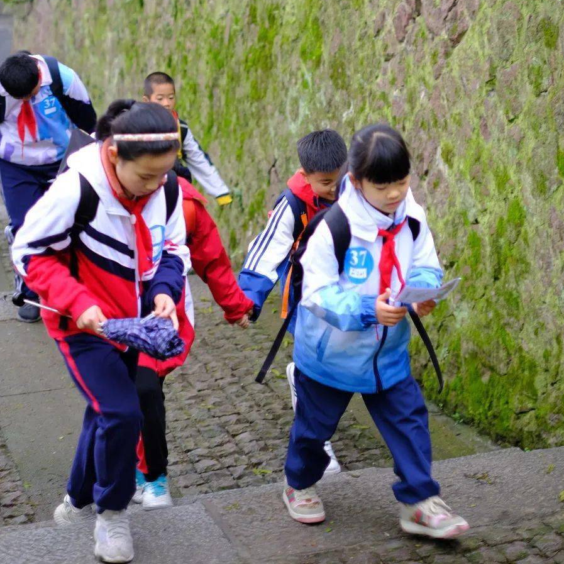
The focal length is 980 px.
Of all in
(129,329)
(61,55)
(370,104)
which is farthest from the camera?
(61,55)

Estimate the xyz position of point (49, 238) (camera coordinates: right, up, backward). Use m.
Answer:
(-0.75, 0.14, -3.16)

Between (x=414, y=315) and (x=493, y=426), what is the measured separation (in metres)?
1.71

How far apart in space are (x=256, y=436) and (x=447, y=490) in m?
1.51

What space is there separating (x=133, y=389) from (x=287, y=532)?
2.45 ft

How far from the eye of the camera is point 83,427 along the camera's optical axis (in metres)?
3.63

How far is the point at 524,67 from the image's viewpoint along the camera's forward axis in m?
4.56

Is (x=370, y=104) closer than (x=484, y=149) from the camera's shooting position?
No

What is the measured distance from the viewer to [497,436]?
4857mm

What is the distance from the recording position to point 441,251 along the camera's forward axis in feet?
17.6

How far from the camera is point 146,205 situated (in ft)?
10.8

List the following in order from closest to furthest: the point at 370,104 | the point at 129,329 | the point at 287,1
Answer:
the point at 129,329 < the point at 370,104 < the point at 287,1

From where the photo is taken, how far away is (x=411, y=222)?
3387 millimetres

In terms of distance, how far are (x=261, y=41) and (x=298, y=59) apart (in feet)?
2.28

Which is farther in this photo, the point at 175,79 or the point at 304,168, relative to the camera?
the point at 175,79

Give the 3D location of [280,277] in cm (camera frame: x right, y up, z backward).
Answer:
(-1, 2, -414)

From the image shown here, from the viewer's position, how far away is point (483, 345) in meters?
4.97

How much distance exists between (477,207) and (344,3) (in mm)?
2010

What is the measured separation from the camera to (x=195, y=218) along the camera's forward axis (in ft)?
13.2

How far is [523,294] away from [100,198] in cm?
230

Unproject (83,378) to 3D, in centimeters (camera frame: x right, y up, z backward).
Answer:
(-66, -32, -325)

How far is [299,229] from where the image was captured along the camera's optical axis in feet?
13.3

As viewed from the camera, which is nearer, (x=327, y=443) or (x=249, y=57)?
(x=327, y=443)
